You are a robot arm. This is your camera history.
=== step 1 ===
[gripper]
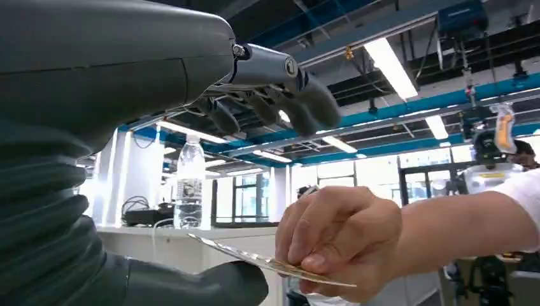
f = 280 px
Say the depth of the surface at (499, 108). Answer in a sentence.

The camera sees the surface at (499, 108) at a depth of 1.47 m.

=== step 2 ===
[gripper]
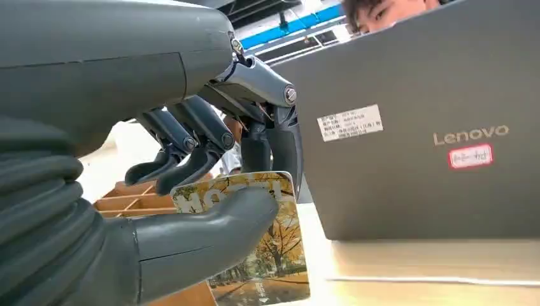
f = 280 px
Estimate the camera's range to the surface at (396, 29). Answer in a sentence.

The estimated depth of the surface at (396, 29) from the camera is 0.24 m.

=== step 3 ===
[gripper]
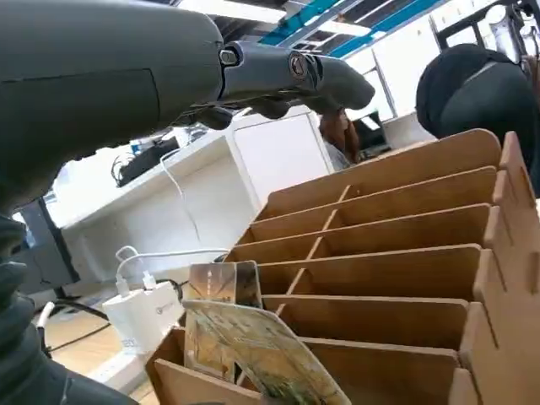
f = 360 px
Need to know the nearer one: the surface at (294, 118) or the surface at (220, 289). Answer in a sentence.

Of the surface at (294, 118) and the surface at (220, 289), the shallower in depth is the surface at (220, 289).

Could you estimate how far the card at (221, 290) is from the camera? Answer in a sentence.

Seen from the camera, the card at (221, 290) lies at a depth of 0.22 m.

